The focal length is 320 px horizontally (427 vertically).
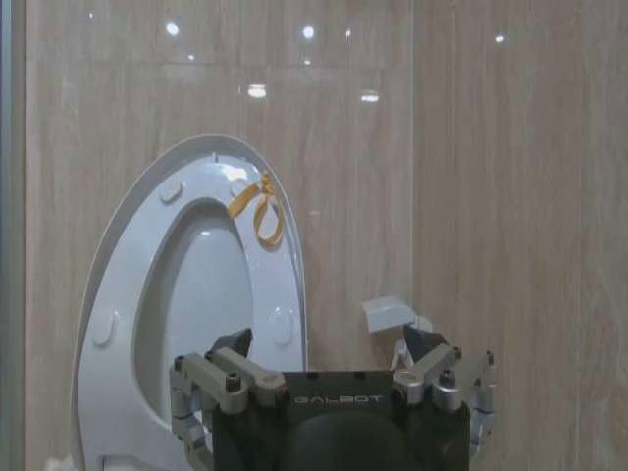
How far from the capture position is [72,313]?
80.6cm

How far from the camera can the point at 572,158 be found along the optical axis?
0.329 m

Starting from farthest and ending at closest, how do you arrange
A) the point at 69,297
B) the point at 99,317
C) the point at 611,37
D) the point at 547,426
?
the point at 69,297 > the point at 99,317 > the point at 547,426 > the point at 611,37

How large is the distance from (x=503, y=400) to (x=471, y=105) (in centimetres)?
36.5

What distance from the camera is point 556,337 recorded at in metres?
0.345

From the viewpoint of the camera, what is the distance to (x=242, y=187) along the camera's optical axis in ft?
1.937

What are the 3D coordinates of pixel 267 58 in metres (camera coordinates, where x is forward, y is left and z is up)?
(0.877, 0.140, 0.379)

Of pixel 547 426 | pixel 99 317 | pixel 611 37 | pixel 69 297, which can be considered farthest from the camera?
pixel 69 297

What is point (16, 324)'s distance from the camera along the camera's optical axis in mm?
796

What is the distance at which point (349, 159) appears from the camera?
0.866 metres

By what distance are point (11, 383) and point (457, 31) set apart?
1.200 m

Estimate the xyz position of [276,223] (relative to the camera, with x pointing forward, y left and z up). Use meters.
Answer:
(0.566, 0.074, 0.023)

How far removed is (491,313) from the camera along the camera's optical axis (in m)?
0.476

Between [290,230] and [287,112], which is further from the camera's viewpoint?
[287,112]

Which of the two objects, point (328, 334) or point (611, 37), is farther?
point (328, 334)

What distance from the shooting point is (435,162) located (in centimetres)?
71.9

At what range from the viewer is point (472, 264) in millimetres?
536

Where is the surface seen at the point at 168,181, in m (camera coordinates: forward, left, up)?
(0.601, 0.286, 0.084)

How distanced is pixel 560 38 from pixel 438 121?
35.6 cm

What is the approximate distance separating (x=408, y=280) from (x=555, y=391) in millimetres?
496

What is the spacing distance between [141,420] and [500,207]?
0.614m

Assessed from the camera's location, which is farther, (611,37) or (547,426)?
(547,426)

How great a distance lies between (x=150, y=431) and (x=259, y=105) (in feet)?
2.094
